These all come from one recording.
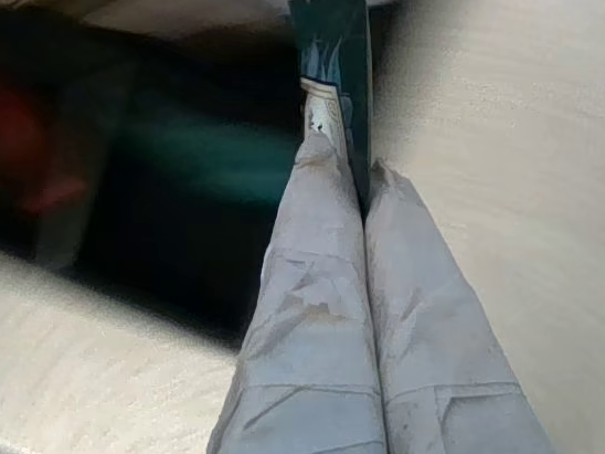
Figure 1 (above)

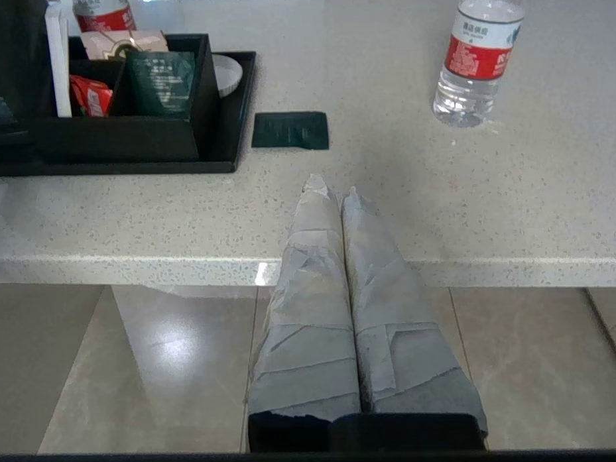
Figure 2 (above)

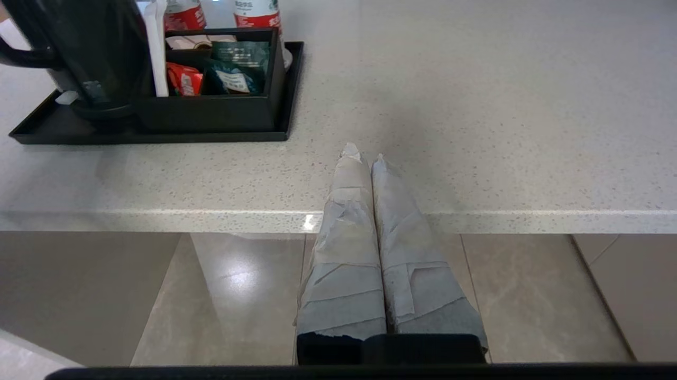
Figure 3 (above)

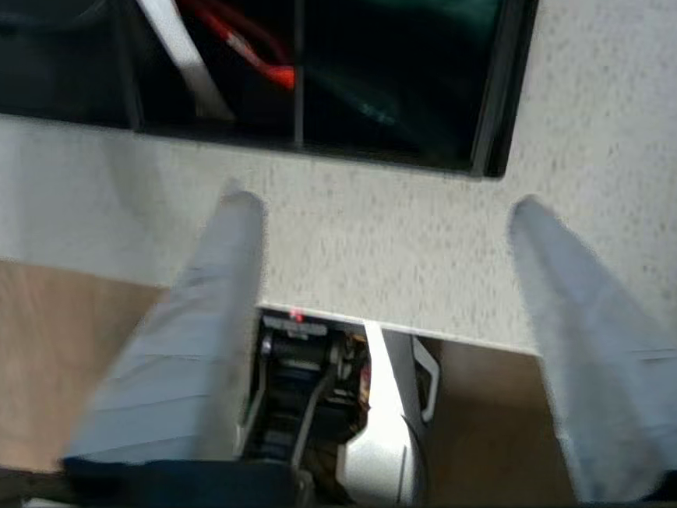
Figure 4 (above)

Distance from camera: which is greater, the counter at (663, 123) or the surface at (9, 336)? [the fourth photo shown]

the surface at (9, 336)

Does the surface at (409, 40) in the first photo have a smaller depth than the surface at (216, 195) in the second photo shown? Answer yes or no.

yes

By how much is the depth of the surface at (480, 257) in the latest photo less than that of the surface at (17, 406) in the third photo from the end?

763 millimetres

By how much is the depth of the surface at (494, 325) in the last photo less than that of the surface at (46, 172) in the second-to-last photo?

109 millimetres

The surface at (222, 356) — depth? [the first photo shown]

304 millimetres

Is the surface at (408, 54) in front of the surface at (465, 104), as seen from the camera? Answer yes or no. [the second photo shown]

no

